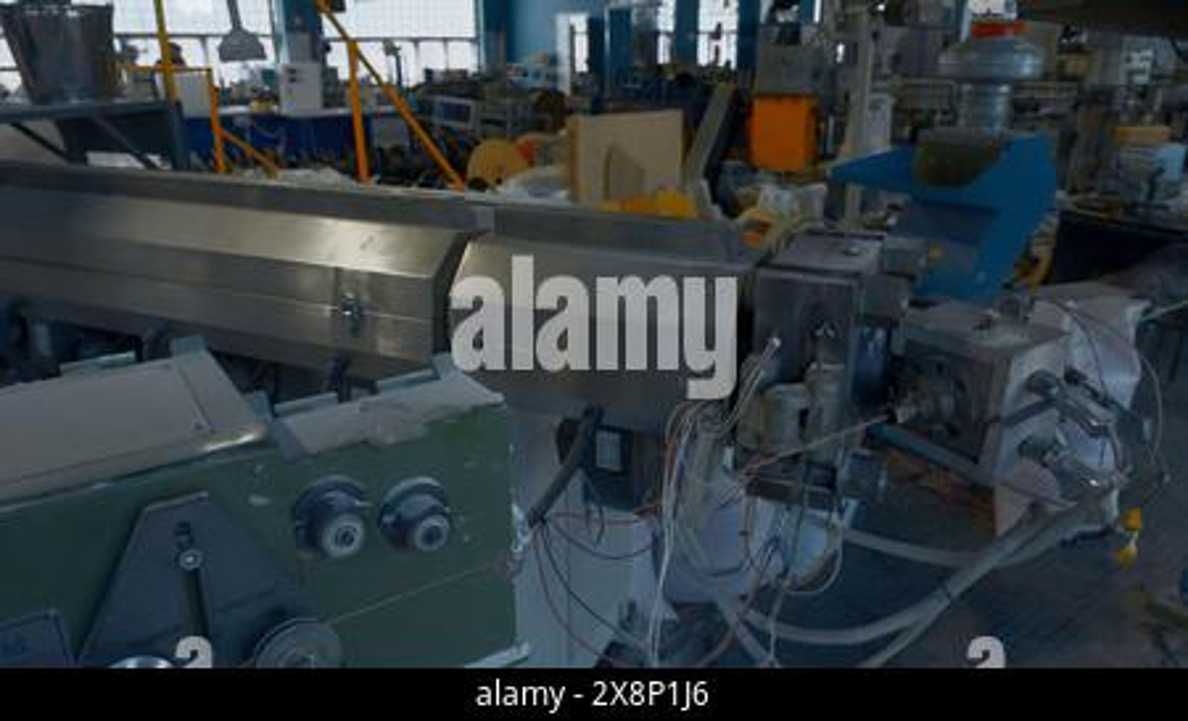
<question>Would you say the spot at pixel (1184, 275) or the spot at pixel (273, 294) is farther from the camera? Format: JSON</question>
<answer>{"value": "spot at pixel (1184, 275)"}</answer>
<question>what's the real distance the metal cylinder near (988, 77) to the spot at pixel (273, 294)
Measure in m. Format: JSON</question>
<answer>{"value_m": 2.81}</answer>
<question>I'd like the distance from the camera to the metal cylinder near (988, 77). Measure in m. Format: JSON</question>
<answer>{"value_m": 4.49}</answer>
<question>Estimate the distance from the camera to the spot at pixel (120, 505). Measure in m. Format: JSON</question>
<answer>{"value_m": 2.67}</answer>
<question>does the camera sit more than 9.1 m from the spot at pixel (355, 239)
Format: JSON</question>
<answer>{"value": false}</answer>
